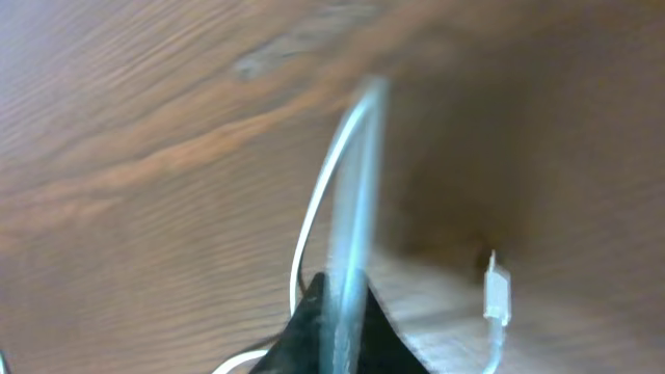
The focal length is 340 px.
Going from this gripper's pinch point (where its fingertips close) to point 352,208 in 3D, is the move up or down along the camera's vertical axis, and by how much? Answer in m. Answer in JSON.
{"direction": "up", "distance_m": 0.024}

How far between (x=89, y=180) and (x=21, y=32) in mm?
153

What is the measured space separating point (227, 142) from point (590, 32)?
0.559 feet

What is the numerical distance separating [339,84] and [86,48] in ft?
0.65

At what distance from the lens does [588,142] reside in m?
0.13

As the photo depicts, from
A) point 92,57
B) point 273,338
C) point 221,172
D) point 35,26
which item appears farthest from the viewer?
point 35,26

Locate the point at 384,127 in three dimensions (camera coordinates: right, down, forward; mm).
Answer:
(25, -27, 154)

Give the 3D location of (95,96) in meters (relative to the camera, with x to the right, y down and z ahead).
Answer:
(-0.160, -0.061, 0.228)

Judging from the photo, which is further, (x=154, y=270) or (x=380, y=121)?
(x=154, y=270)

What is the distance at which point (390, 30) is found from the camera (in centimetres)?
15.8

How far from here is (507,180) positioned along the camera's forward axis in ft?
0.44

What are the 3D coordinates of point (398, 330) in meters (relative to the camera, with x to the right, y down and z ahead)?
(0.030, 0.062, 0.144)

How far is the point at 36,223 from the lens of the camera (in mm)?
237

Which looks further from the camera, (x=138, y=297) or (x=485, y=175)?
(x=138, y=297)

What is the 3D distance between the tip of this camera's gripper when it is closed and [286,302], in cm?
7.5

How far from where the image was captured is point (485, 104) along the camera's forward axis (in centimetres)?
14.0

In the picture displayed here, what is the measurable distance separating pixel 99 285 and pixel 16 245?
0.09 meters

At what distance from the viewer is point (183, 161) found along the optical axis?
19.5cm

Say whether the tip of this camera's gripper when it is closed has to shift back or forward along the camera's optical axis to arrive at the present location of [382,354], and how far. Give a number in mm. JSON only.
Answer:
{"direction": "back", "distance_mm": 40}

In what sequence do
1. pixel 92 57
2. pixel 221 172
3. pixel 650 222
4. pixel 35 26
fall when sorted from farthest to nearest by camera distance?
pixel 35 26
pixel 92 57
pixel 221 172
pixel 650 222

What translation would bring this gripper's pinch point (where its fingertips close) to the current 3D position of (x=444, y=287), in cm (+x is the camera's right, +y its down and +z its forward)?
(4.8, 0.7, 4.4)

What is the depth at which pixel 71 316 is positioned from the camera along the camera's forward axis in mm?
217

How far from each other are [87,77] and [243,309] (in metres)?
0.20

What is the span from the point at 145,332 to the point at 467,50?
22.4 centimetres

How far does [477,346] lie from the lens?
132 mm

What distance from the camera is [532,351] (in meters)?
0.13
